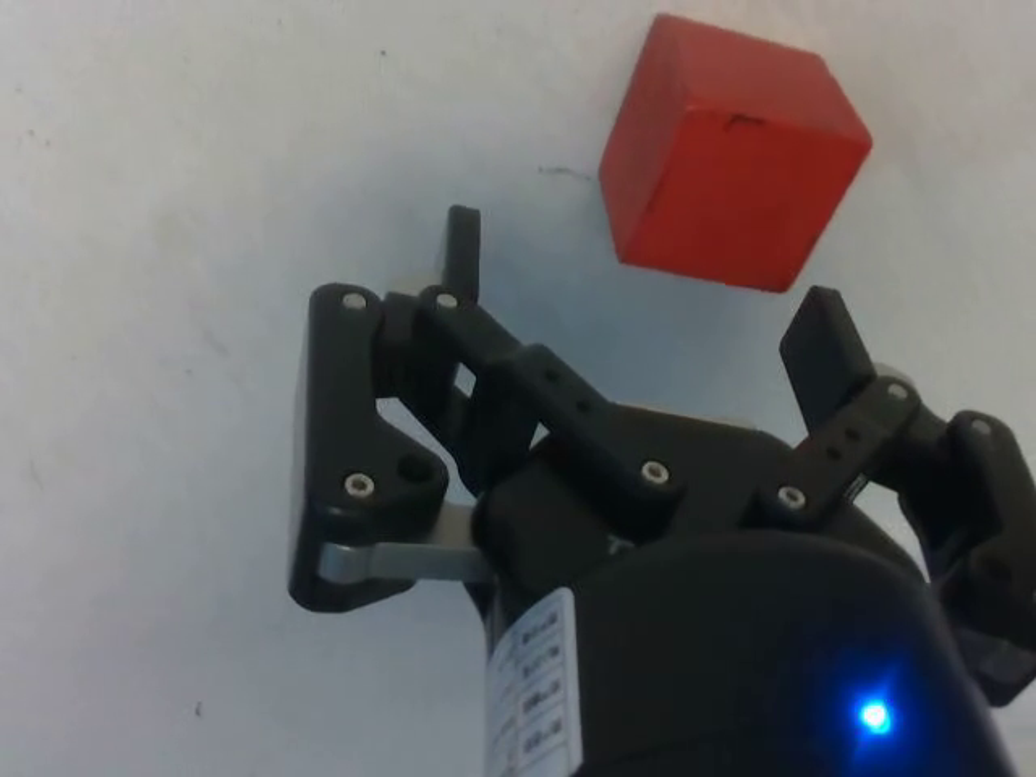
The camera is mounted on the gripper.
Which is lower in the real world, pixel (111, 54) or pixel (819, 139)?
Pixel (111, 54).
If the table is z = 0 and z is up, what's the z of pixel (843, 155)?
About 52 mm.
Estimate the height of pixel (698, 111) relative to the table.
About 51 mm.
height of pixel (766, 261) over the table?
About 51 mm.
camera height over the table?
About 263 mm.
